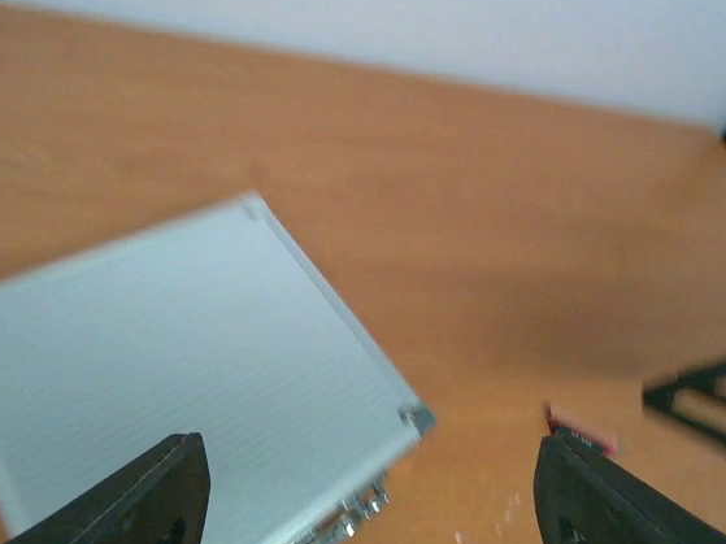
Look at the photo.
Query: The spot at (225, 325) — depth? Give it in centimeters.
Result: The spot at (225, 325) has a depth from the camera of 30.0 centimetres.
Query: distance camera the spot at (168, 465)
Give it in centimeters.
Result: Seen from the camera, the spot at (168, 465) lies at a depth of 7.7 centimetres.
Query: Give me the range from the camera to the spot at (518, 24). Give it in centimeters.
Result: The spot at (518, 24) lies at roughly 59.5 centimetres from the camera.
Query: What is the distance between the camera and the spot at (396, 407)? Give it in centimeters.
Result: The spot at (396, 407) is at a depth of 29.7 centimetres.
